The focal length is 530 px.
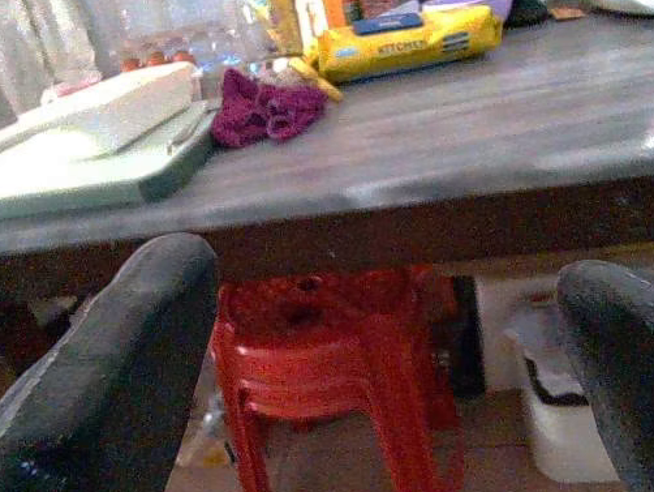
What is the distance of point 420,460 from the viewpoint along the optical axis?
2.441 ft

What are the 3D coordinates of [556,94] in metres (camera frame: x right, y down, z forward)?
(0.219, -0.144, 0.489)

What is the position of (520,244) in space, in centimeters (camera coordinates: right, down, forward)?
(15.4, -0.1, 41.3)

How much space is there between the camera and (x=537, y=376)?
0.79m

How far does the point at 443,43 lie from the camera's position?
649mm

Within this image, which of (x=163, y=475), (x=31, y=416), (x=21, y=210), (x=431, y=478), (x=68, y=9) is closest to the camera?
(x=31, y=416)

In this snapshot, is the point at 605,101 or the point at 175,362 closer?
the point at 175,362

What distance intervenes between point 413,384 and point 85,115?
50.5 centimetres

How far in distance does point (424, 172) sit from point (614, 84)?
9.36 inches

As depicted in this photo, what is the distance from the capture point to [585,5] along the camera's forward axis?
0.81 meters

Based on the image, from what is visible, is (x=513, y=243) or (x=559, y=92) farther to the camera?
(x=559, y=92)

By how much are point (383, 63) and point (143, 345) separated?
64.9 cm

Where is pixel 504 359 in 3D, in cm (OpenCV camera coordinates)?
(34.6, 22.0, 101.1)

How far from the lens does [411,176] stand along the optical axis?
0.39m

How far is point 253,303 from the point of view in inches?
29.16

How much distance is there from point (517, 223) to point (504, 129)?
90 mm

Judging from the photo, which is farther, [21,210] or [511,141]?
[21,210]

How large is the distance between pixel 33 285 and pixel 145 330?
0.51 meters

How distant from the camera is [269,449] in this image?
104.5 centimetres

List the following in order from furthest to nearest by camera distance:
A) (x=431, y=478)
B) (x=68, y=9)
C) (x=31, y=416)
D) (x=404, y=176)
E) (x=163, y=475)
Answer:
1. (x=68, y=9)
2. (x=431, y=478)
3. (x=404, y=176)
4. (x=163, y=475)
5. (x=31, y=416)

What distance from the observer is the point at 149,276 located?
0.08m

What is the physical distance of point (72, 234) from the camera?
457mm

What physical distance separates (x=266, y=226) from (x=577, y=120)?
0.27 meters
